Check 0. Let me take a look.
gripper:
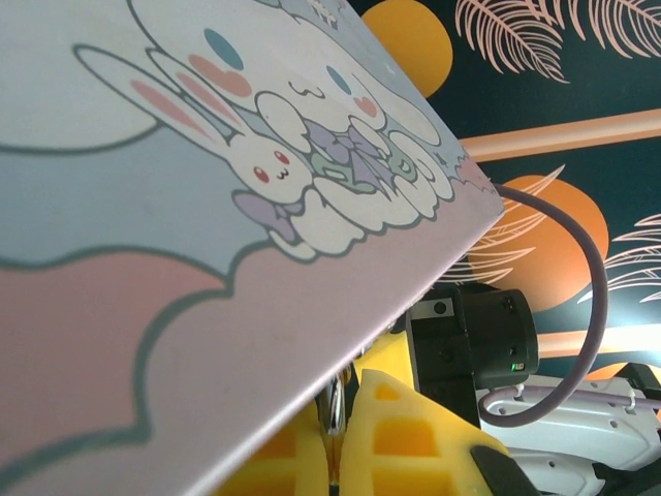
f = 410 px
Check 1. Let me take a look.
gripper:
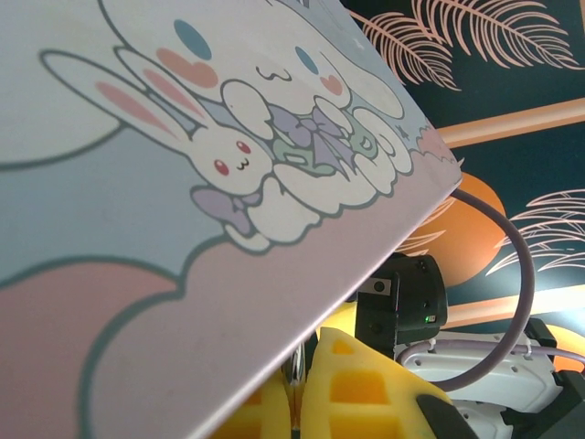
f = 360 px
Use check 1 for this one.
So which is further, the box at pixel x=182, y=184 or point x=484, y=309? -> Point x=484, y=309.
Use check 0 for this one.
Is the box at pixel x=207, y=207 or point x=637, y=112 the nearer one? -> The box at pixel x=207, y=207.
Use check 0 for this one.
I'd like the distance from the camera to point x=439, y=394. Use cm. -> 19.1 centimeters.
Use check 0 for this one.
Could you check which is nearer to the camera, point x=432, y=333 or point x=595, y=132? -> Point x=432, y=333.
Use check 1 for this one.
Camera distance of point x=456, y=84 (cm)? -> 68.3 centimeters.
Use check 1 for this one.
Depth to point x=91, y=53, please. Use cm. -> 6.5 centimeters.
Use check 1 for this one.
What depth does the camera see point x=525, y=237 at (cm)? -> 68.9 centimeters.
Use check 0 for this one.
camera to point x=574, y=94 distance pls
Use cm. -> 64.8 centimeters.
